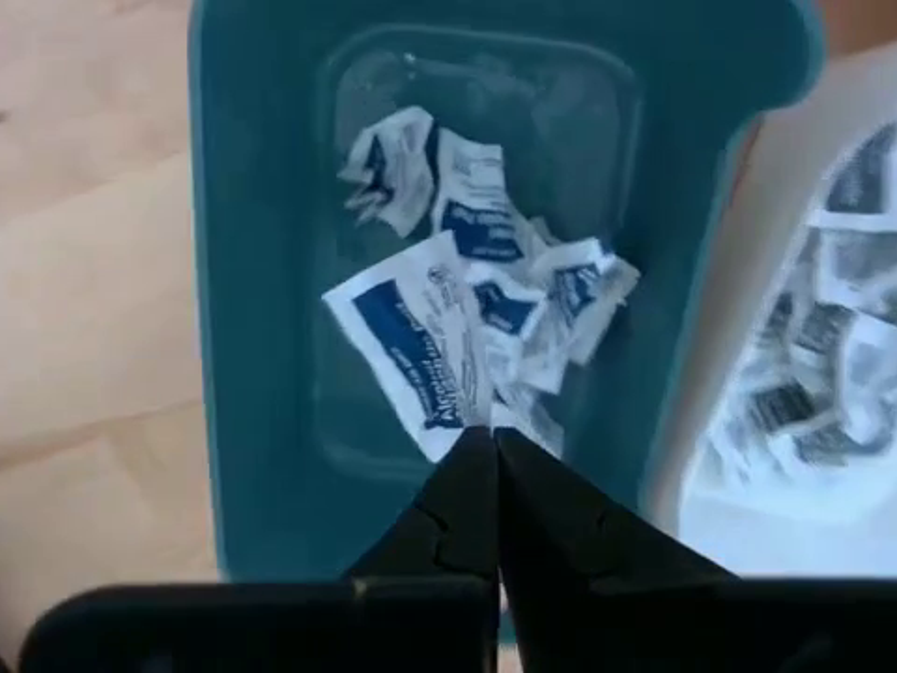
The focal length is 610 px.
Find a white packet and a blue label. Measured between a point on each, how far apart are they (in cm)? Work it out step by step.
White packet: pixel (419, 357), depth: about 12.1 cm
Blue label: pixel (486, 232), depth: about 21.2 cm
Gap across the image: about 4.7 cm
Depth gap = 21.2 - 12.1 = 9.1 cm
Distance = sqrt(gap across the image^2 + depth gap^2) = sqrt(4.7^2 + 9.1^2) = 10.2 cm
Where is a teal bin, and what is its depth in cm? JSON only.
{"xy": [615, 86], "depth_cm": 20.4}
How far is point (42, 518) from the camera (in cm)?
27.4
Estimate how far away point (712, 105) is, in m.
0.172
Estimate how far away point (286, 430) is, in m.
0.227
